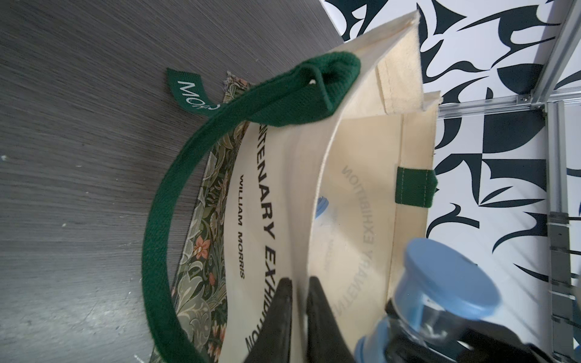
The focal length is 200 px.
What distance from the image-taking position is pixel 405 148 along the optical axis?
0.724ft

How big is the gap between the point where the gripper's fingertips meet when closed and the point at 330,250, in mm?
172

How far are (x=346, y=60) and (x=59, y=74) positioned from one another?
0.734 feet

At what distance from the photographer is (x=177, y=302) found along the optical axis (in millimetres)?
234

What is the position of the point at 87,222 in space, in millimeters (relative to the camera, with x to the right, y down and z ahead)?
(-180, 37, 177)

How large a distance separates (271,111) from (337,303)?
22.9 cm

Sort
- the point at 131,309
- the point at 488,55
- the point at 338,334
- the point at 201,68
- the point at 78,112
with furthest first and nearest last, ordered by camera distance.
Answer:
1. the point at 488,55
2. the point at 201,68
3. the point at 131,309
4. the point at 78,112
5. the point at 338,334

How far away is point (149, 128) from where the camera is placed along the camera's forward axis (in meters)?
0.208

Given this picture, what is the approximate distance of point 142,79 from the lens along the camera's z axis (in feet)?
0.663

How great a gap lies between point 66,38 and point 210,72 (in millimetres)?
122

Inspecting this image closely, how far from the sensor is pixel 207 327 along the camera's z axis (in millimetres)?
237

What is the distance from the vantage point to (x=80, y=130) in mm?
171

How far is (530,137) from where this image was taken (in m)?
0.603

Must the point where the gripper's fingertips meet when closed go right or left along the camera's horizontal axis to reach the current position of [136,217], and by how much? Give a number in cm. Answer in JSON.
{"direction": "left", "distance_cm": 15.7}

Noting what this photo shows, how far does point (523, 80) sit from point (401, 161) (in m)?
0.665

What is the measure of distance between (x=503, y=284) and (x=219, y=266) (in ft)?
2.569

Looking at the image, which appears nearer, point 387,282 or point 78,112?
point 78,112

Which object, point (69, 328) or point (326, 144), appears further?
point (69, 328)

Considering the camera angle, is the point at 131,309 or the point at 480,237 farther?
the point at 480,237

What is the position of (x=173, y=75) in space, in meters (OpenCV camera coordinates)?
(-0.131, -0.104, 0.221)

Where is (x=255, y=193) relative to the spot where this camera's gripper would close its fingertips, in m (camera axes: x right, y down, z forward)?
(-0.023, -0.041, 0.030)

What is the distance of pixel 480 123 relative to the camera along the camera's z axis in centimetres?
67.6

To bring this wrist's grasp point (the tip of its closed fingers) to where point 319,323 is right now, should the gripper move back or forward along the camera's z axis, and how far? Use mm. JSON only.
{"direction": "back", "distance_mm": 29}

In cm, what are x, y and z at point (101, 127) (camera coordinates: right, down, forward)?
(-17.1, -4.1, 18.1)

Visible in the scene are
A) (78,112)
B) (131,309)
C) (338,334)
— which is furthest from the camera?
(131,309)

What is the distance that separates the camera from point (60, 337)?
16.9 cm

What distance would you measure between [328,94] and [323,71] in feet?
0.035
